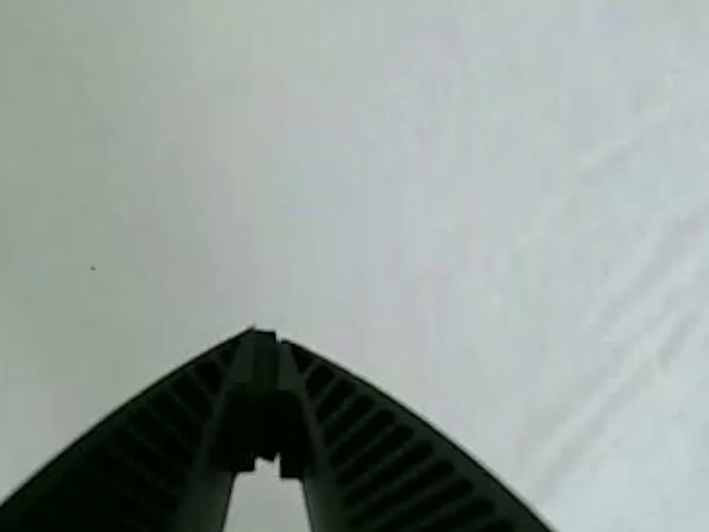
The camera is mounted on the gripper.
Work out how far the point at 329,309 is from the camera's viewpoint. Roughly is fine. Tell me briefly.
I'd say 222 mm.
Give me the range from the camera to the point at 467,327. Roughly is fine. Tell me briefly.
I'd estimate 223 mm.
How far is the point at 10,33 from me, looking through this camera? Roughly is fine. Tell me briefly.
Depth: 205 mm.
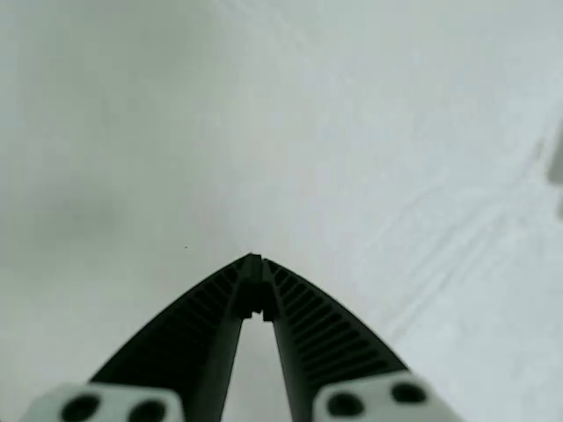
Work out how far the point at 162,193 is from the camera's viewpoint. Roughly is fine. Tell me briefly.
I'd say 222 mm.
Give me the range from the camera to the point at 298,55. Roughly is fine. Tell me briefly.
I'd estimate 206 mm.
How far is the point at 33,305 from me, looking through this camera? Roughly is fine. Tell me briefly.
Depth: 237 mm.
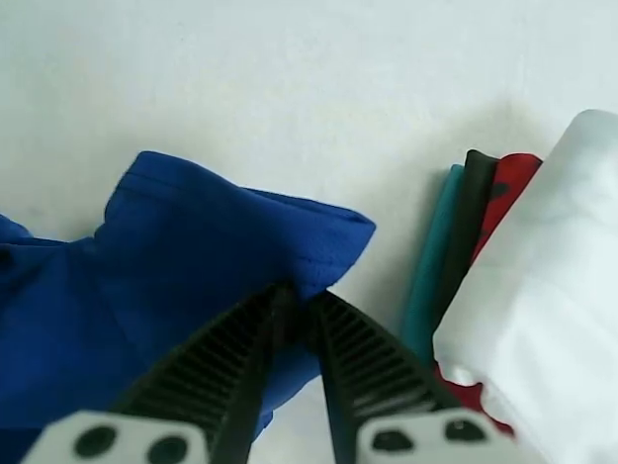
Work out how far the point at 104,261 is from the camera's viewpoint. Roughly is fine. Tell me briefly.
I'd say 179 mm.
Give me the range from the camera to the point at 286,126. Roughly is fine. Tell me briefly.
I'd estimate 222 mm.
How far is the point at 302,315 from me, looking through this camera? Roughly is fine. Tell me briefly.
Depth: 135 mm.
